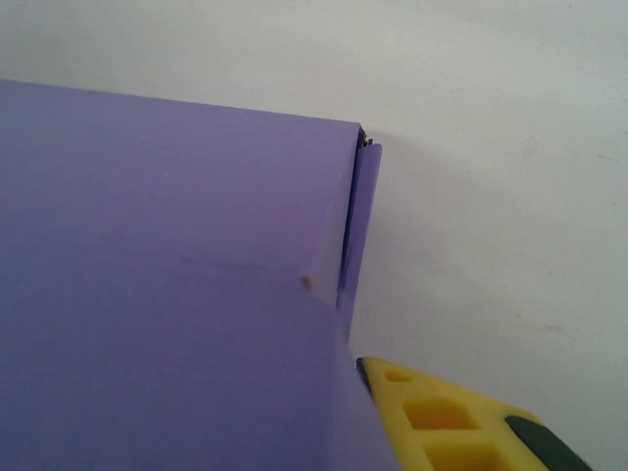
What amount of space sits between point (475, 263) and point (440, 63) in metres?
0.100

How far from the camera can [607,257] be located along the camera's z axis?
150mm

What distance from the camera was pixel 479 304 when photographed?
0.146 meters

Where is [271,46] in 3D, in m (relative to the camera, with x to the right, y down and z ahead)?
(-0.023, -0.095, 0.192)

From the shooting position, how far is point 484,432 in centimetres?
6.0

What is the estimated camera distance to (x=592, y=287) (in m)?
0.146

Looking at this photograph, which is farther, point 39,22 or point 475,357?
point 39,22

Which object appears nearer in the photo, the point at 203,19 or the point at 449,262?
the point at 449,262

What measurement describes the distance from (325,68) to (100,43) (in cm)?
11.9

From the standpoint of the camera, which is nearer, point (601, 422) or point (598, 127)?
point (601, 422)

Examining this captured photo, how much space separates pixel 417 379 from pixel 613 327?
0.361 feet

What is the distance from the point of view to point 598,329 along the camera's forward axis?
0.463 ft

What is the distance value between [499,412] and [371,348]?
78 mm

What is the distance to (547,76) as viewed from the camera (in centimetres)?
17.9

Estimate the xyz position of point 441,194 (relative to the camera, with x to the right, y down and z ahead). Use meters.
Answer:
(0.053, -0.017, 0.162)

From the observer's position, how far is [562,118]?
172 millimetres

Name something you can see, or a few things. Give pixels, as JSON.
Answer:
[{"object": "box", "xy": [167, 275]}]

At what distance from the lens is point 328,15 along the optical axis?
0.198 m
